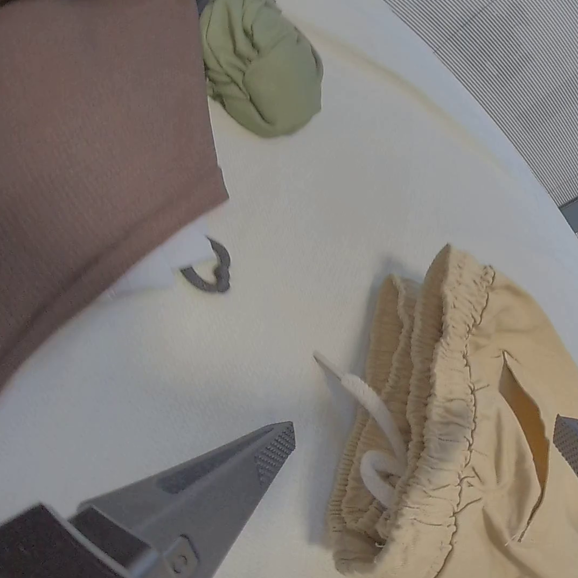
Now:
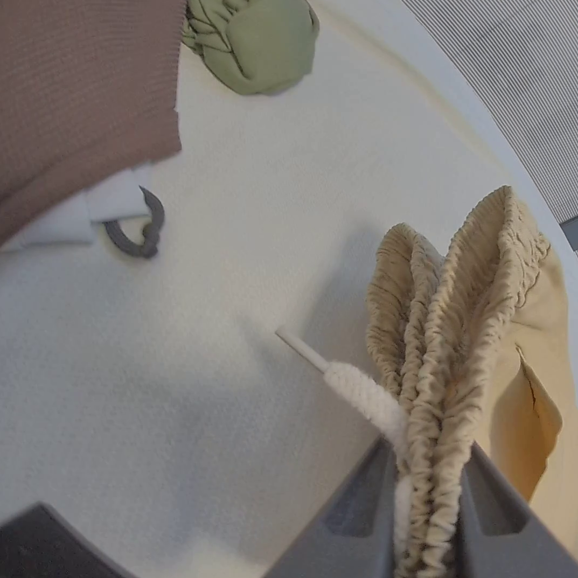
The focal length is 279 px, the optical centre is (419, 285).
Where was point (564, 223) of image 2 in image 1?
[565, 206]
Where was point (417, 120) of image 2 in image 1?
[415, 131]
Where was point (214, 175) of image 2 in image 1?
[260, 217]
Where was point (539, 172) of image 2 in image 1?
[537, 156]
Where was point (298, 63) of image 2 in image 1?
[311, 106]
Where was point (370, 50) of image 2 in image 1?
[365, 66]
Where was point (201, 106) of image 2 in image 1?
[234, 154]
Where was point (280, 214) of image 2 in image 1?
[317, 243]
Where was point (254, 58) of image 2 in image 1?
[272, 105]
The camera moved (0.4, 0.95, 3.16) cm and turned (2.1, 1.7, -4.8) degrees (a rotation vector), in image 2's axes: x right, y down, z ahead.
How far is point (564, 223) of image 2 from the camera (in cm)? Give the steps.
In image 1: (565, 206)
Lens distortion: too large to triangulate
Depth ≈ 128.2 cm
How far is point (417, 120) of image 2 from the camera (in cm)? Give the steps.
In image 1: (415, 131)
Lens distortion: too large to triangulate
Depth ≈ 27.7 cm
